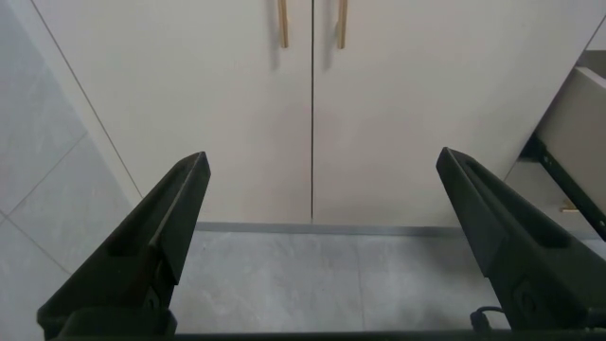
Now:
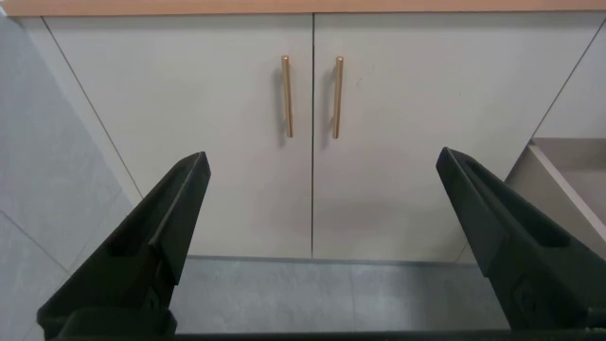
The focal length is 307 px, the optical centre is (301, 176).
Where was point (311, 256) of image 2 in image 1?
[309, 221]
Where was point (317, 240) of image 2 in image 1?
[318, 199]
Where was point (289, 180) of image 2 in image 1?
[284, 117]
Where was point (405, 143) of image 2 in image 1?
[425, 61]
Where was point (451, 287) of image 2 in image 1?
[469, 258]
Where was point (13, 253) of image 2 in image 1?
out of view
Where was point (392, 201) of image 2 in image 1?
[406, 145]
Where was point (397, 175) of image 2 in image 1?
[413, 108]
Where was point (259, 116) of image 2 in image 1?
[247, 24]
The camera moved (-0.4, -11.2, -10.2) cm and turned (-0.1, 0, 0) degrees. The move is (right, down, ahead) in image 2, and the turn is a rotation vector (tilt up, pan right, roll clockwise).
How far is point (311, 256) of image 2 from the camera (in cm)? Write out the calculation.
In image 1: (309, 221)
Lens distortion: small
With the camera's turn undone = (309, 221) rotated by (0.1, 0, 0) degrees = (309, 220)
Disparity in y = 220 - 256 = -36 px
Pixels from centre = 220 - 176 = 44 px
Depth = (focal length * move down - pixels from centre * move ahead) / disparity = (307 * (-11.2) - 44 * (-10.2)) / (-36) = (-3438.4 - (-448.8)) / (-36) = -2989.6 / (-36) = 83.0 cm
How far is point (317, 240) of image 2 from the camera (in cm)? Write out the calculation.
In image 1: (318, 199)
Lens distortion: small
With the camera's turn undone = (318, 199) rotated by (0.1, 0, 0) degrees = (318, 198)
Disparity in y = 198 - 240 = -42 px
Pixels from centre = 198 - 176 = 22 px
Depth = (focal length * move down - pixels from centre * move ahead) / disparity = (307 * (-11.2) - 22 * (-10.2)) / (-42) = (-3438.4 - (-224.4)) / (-42) = -3214 / (-42) = 76.5 cm
